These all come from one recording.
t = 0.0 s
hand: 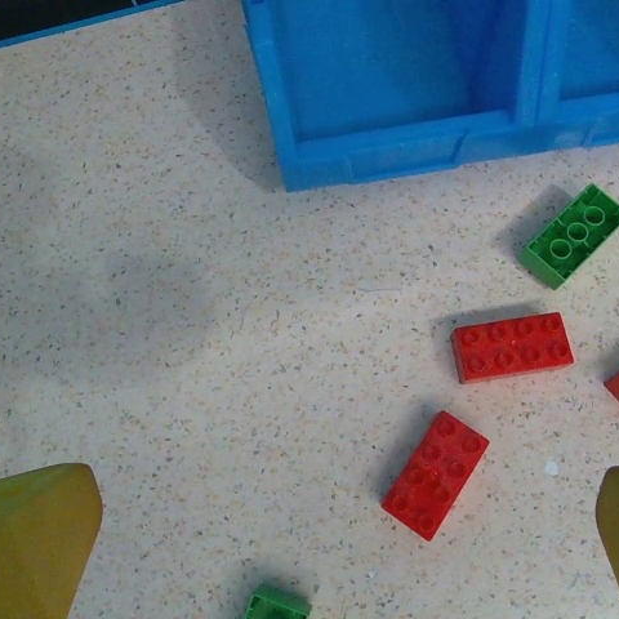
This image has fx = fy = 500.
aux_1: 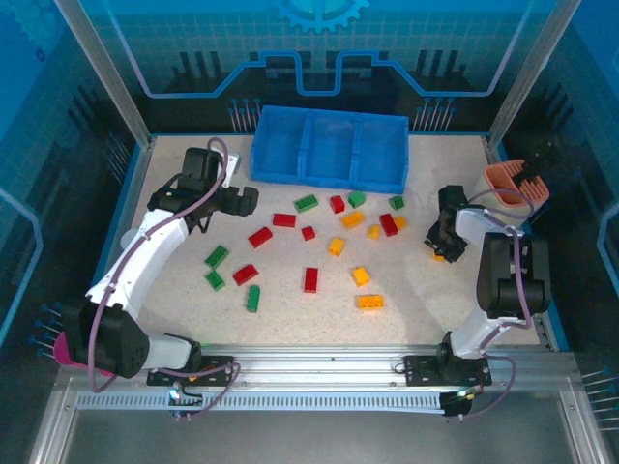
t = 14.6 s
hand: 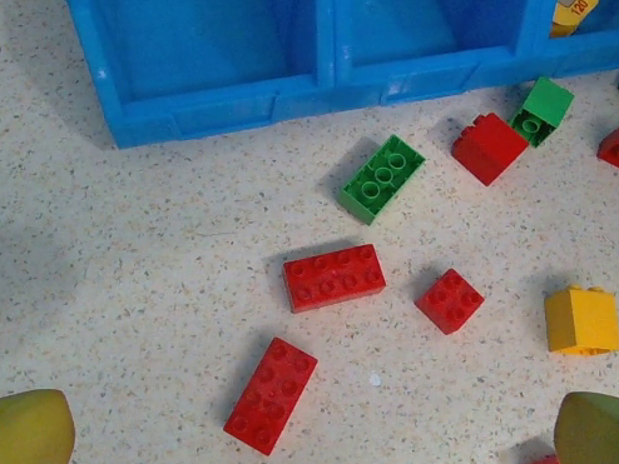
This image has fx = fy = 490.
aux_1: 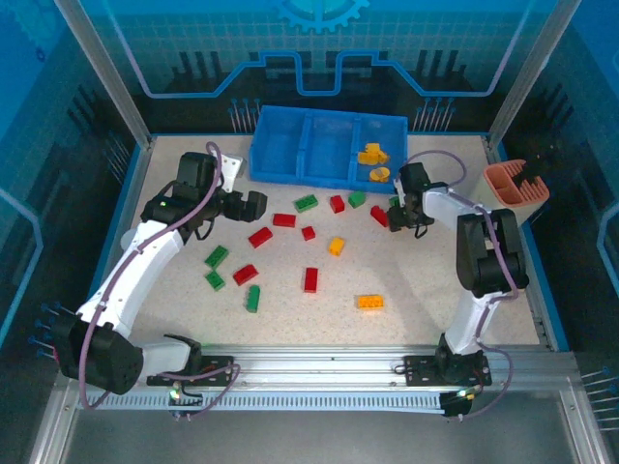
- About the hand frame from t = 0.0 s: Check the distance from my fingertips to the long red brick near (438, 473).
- 7.7 inches
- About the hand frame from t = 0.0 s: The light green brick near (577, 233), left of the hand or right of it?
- Right
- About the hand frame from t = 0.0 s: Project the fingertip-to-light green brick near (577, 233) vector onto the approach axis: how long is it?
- 9.3 inches
